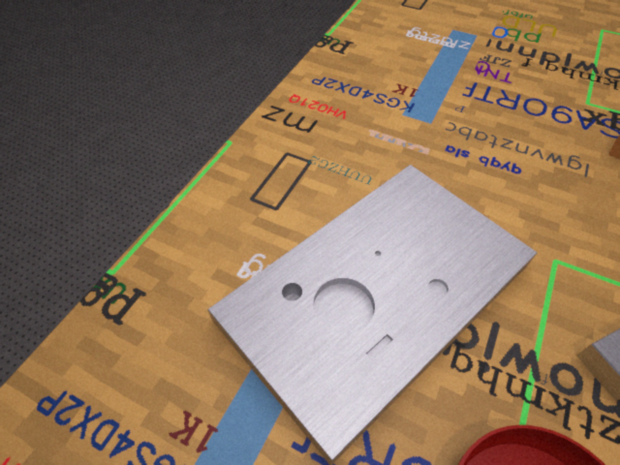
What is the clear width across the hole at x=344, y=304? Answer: ~0.04 m
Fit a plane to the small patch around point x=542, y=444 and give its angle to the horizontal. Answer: ~74 deg
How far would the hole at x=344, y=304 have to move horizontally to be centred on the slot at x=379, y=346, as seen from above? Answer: ~0.04 m
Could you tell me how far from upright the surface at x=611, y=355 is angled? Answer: ~89 deg
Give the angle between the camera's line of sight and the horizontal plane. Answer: ~53 deg
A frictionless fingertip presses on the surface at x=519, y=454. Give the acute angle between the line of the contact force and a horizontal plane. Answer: ~90 deg
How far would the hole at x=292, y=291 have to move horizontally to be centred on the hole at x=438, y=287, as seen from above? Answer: ~0.11 m
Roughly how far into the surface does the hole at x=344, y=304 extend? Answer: ~0.01 m
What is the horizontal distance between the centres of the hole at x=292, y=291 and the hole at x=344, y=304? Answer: ~0.04 m
